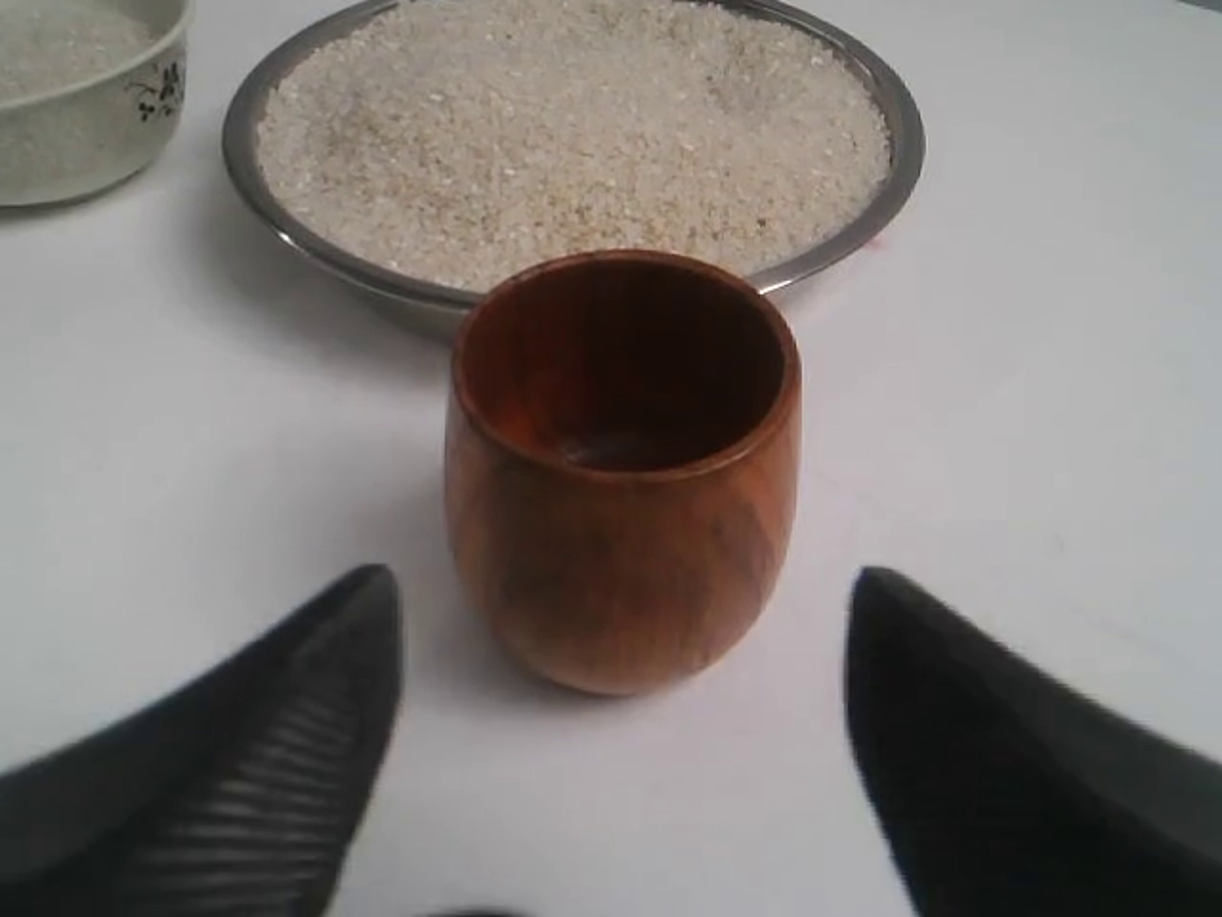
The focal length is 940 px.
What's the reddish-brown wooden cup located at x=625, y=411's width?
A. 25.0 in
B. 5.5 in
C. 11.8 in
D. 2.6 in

D

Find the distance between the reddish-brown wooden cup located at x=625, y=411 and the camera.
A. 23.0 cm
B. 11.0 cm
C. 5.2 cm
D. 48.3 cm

A

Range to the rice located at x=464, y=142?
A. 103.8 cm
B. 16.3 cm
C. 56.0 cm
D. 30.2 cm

D

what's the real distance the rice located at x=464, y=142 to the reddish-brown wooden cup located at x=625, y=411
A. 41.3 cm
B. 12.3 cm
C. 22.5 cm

B

